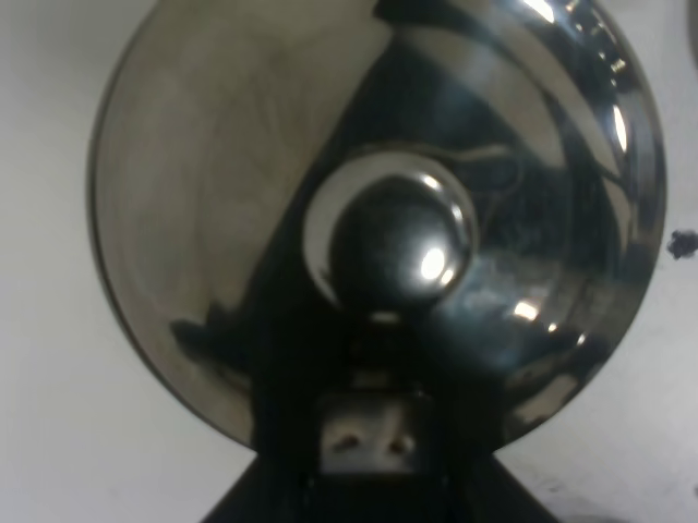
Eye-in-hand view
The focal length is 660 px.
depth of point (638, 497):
25.4 centimetres
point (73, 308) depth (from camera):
28.8 centimetres
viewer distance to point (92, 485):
30.2 centimetres
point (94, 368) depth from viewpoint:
29.1 centimetres
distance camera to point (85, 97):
27.0 centimetres
